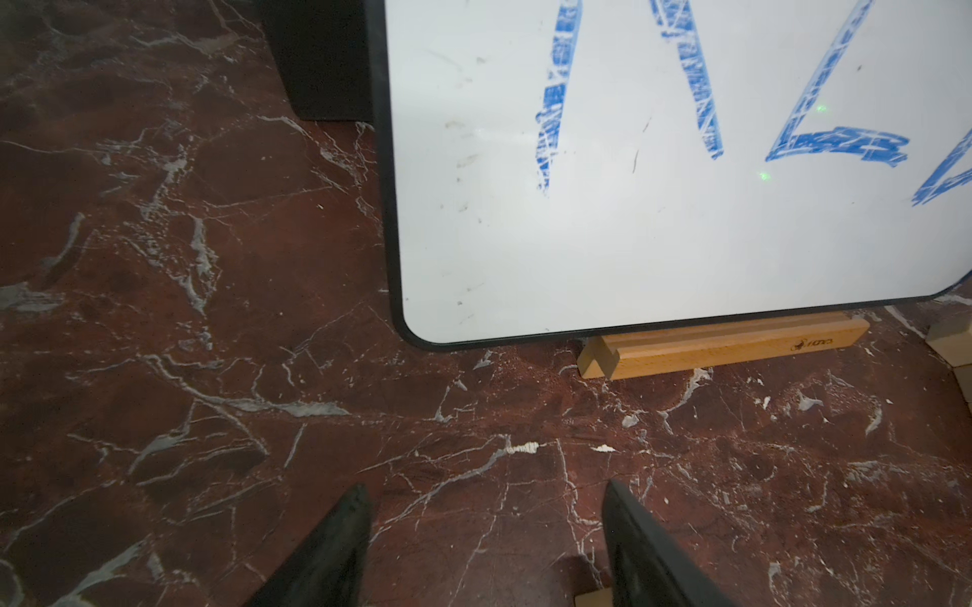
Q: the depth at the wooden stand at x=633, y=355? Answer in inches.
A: 7.2
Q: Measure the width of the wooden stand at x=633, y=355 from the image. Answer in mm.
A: 22
